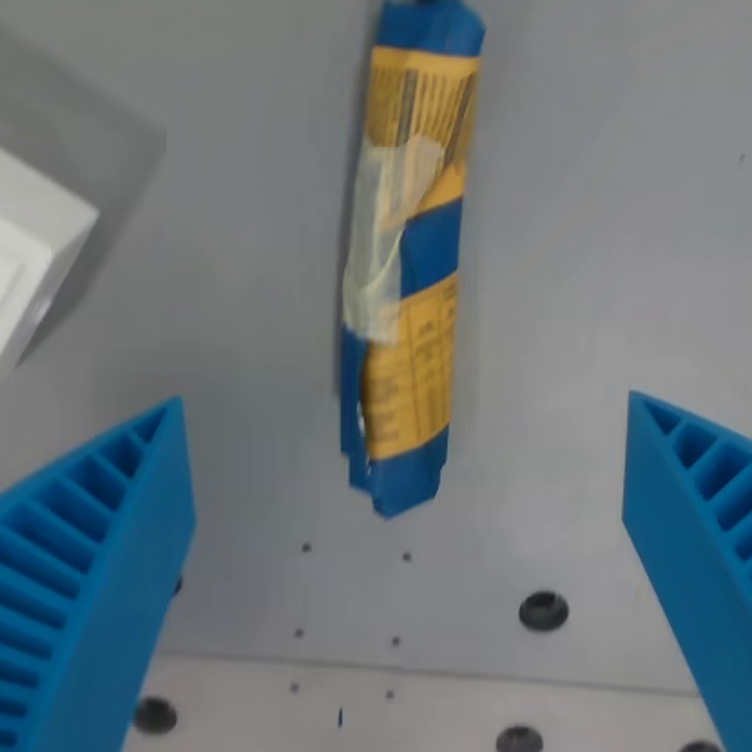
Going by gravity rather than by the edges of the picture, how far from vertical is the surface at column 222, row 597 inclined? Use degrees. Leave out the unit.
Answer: 90
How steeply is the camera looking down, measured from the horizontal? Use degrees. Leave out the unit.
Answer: 68
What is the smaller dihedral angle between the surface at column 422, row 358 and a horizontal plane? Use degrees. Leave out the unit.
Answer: 45
